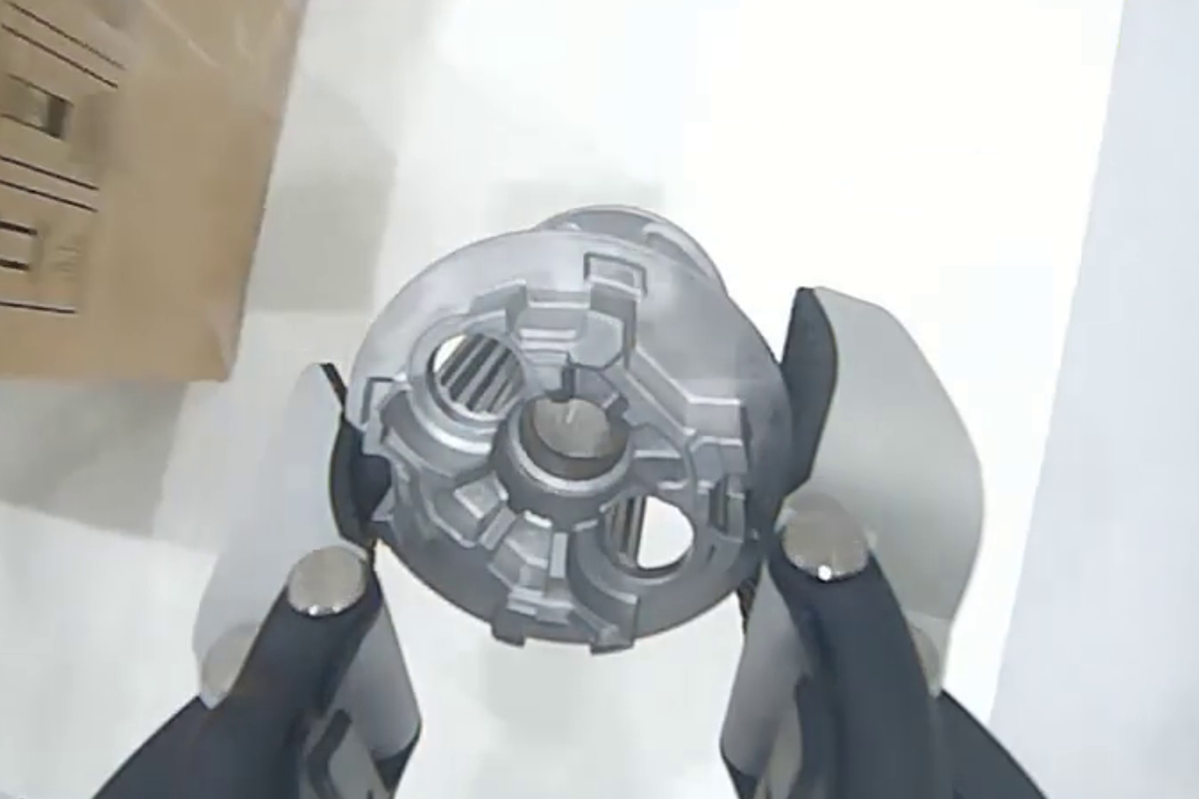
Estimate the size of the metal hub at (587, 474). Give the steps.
Actual size ≈ 5.7 cm
Endpoints: (509, 233), (640, 636)
Apparent size = √((640 - 509)² + (636 - 233)²) = 424 px
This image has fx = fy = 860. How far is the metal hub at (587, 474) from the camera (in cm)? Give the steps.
Depth = focal length · actual size / apparent size = 860 · 5.7 / 424 = 11.6 cm
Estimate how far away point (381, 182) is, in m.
0.365
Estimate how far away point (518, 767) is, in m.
0.350
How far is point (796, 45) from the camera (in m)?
0.348
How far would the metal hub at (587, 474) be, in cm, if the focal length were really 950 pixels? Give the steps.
Depth = focal length · actual size / apparent size = 950 · 5.7 / 424 = 12.8 cm
